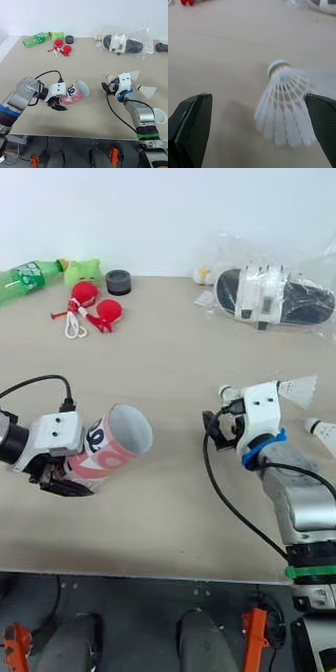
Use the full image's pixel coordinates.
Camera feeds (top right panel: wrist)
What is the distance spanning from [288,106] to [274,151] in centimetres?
4.2

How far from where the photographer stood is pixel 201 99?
0.250ft

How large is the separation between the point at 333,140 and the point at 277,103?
6.1cm

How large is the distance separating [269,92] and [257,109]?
2.3 cm

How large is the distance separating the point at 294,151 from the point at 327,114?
38 millimetres

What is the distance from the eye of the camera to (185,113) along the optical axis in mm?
63

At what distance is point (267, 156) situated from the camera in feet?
0.302

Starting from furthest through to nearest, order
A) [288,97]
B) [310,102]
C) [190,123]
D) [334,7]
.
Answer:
[334,7]
[288,97]
[310,102]
[190,123]

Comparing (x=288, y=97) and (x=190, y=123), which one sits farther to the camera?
(x=288, y=97)

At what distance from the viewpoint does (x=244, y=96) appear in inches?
5.03

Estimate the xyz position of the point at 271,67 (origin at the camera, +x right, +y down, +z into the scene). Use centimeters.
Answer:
(2.1, -1.9, 15.4)

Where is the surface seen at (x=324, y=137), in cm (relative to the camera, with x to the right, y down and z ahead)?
(4.0, 2.9, 7.7)

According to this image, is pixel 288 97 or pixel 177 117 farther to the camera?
pixel 288 97

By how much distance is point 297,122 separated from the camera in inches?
4.53

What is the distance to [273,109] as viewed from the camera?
12.4 cm

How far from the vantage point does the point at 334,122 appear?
7.0 centimetres

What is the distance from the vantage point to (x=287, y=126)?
113 millimetres
